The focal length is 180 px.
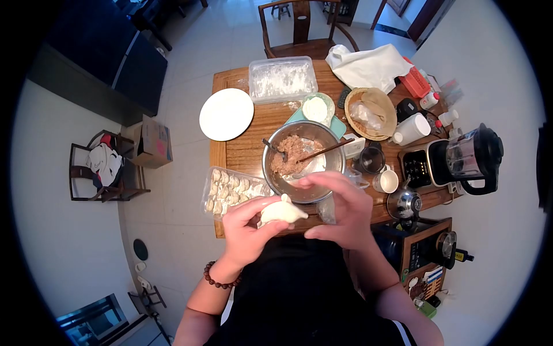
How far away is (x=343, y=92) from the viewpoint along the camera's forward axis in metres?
0.699

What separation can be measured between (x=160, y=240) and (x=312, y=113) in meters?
1.973

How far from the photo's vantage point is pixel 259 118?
2.335 ft

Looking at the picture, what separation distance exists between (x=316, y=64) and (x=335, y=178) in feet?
2.549

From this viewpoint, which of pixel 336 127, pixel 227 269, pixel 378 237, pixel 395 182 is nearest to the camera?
pixel 227 269

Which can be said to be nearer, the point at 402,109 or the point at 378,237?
the point at 402,109

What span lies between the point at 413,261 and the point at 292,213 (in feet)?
3.381

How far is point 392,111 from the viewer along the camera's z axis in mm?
620

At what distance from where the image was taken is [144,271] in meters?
1.424

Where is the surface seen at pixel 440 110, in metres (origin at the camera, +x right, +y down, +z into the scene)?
(0.945, -0.346, 0.679)

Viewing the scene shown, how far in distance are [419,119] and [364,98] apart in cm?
26.8

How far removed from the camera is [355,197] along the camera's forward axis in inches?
8.16

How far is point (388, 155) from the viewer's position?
0.684m

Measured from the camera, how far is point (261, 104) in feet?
2.335

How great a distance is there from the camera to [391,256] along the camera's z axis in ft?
3.206

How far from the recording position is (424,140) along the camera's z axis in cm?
59.9

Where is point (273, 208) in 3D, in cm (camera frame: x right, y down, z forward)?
(-0.9, 4.7, 21.0)

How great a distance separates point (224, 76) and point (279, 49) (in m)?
0.680

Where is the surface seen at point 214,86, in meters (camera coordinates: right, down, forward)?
(-0.321, -0.399, 0.751)

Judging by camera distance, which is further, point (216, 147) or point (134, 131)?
point (134, 131)

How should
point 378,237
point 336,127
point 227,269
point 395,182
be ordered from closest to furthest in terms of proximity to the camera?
point 227,269 < point 395,182 < point 336,127 < point 378,237

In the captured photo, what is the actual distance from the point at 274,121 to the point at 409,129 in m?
0.566
